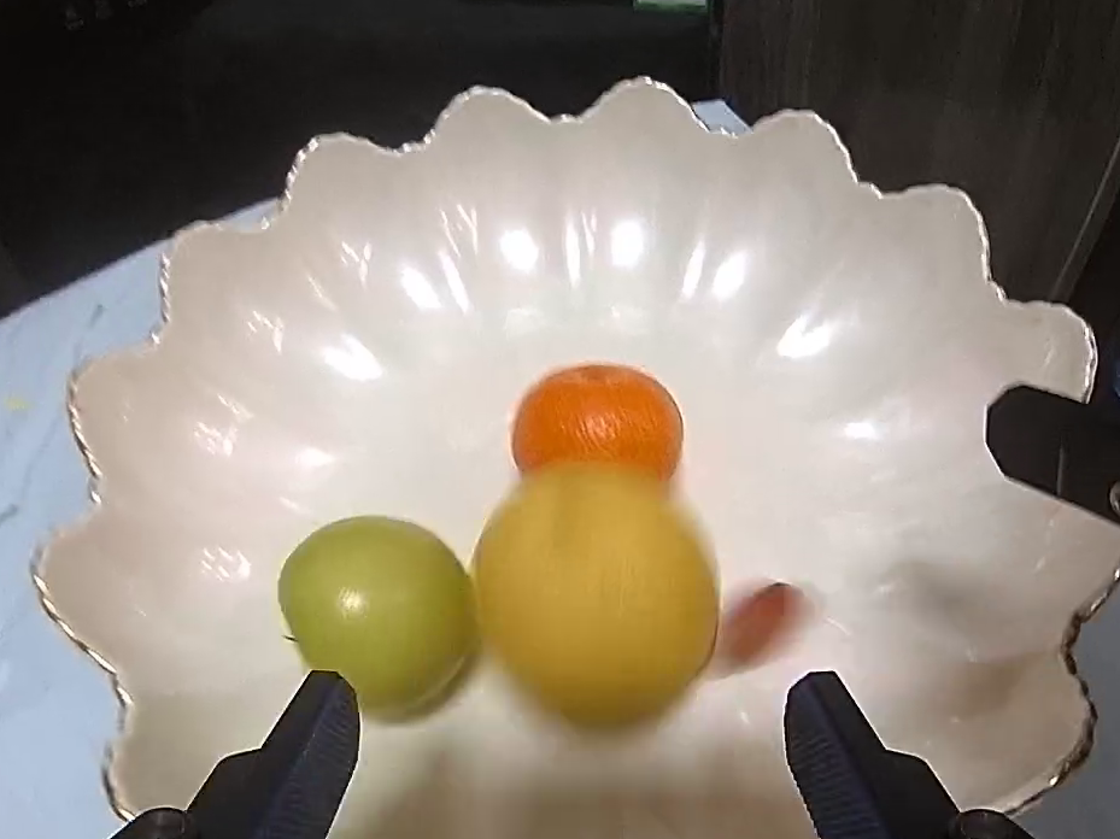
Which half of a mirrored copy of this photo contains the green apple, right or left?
right
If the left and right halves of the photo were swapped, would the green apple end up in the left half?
no
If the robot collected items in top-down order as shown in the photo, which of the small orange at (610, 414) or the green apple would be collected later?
the green apple
